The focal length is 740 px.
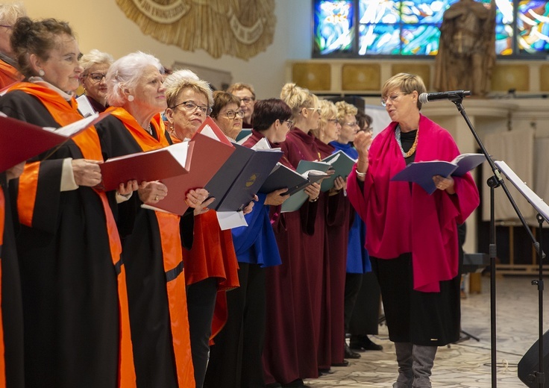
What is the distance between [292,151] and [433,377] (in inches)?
71.6

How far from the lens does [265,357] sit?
14.7ft

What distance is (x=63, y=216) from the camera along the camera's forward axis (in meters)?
2.63

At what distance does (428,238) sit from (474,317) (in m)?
4.23

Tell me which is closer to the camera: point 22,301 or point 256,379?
point 22,301

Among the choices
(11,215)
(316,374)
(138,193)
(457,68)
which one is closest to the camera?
(11,215)

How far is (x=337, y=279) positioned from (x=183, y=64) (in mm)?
5082

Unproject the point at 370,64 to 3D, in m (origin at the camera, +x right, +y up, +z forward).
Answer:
(1.61, 2.17, 12.43)

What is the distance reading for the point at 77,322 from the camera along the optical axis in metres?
2.62

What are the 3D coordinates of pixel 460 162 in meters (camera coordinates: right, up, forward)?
(0.96, 0.16, 3.82)

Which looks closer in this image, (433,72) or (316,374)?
(316,374)

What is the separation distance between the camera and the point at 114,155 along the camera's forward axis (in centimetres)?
292

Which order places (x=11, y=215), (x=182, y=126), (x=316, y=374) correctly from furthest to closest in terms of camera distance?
(x=316, y=374) > (x=182, y=126) > (x=11, y=215)

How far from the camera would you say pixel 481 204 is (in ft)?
37.9

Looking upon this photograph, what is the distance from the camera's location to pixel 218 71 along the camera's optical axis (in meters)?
10.1

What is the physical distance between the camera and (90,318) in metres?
2.64

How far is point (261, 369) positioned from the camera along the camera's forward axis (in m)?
4.21

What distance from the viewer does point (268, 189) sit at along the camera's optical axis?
12.9 ft

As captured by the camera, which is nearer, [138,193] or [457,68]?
[138,193]

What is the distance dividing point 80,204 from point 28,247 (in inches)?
9.4

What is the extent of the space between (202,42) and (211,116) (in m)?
5.84

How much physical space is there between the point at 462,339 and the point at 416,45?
24.4 ft

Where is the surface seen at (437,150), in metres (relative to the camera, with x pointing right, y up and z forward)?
(0.90, 0.24, 4.10)
